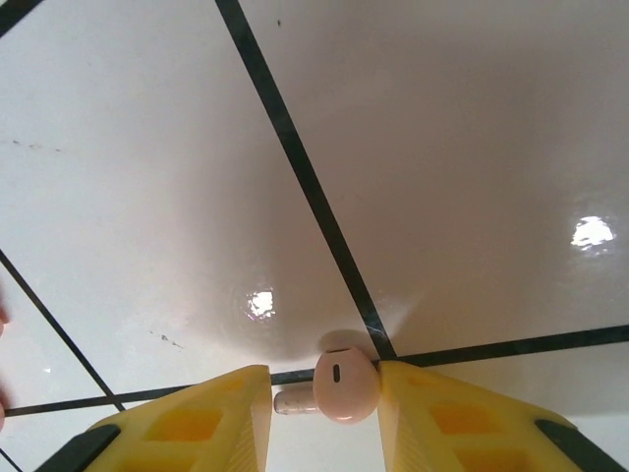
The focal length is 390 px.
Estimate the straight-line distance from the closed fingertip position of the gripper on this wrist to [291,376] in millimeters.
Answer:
12

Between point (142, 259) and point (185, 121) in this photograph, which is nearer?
point (185, 121)

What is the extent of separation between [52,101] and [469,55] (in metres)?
0.084

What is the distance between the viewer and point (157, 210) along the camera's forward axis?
8.9cm

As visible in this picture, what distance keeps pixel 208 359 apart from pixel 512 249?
0.269 ft

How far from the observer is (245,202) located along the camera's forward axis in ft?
0.267

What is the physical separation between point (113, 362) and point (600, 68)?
139 millimetres

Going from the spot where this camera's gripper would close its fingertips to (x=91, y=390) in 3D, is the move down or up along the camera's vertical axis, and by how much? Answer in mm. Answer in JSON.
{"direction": "down", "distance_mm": 18}

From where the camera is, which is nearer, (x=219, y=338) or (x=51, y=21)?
(x=51, y=21)

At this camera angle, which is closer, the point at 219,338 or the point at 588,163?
the point at 588,163

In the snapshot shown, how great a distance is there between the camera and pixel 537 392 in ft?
0.272

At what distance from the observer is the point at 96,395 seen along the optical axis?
134 millimetres

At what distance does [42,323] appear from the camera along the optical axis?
0.123 meters

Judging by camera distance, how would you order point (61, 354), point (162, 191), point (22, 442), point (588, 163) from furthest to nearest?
point (22, 442)
point (61, 354)
point (162, 191)
point (588, 163)

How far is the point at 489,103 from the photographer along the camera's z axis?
61mm

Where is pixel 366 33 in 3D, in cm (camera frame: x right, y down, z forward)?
(0.8, -3.3, 6.1)

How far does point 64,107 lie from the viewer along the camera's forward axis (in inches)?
3.27

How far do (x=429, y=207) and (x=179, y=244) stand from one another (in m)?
0.057

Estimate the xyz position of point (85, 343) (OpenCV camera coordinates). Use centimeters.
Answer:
(-7.2, 3.3, 12.2)

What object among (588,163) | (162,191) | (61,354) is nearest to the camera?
(588,163)

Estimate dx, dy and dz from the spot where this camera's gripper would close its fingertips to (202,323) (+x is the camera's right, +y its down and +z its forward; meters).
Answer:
(-0.031, -0.013, 0.009)

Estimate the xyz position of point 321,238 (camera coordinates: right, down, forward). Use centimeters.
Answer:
(0.2, 0.0, 8.0)

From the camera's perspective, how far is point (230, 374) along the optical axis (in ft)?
0.276

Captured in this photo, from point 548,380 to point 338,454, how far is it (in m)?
0.062

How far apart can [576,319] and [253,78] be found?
0.075 metres

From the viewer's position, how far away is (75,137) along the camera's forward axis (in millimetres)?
86

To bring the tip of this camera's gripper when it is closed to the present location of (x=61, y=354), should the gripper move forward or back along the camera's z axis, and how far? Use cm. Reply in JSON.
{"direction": "forward", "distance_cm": 3.5}
